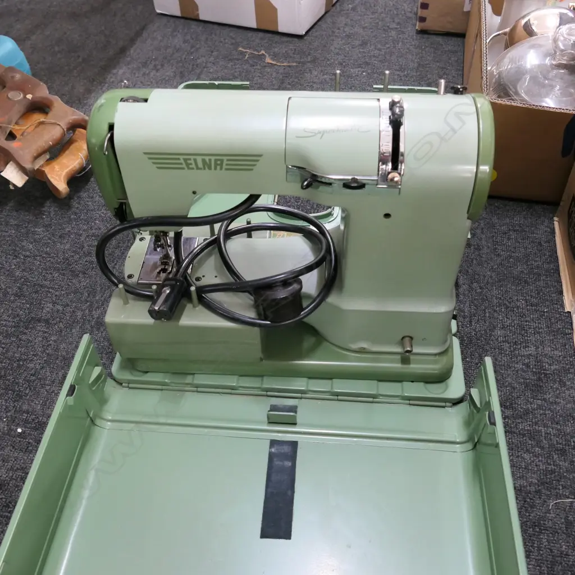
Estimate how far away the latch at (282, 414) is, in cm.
65.8
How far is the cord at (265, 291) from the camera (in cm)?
64.2
